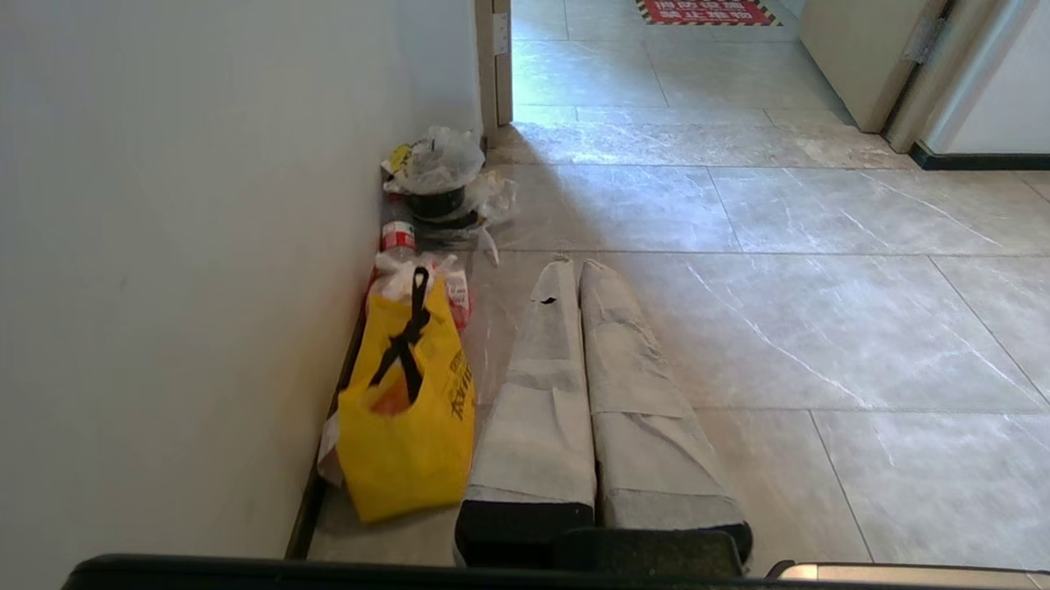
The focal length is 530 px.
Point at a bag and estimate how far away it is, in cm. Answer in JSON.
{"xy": [421, 371], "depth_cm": 66.1}
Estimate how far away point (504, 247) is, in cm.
119.4
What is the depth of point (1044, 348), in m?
0.98
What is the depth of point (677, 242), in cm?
120.6
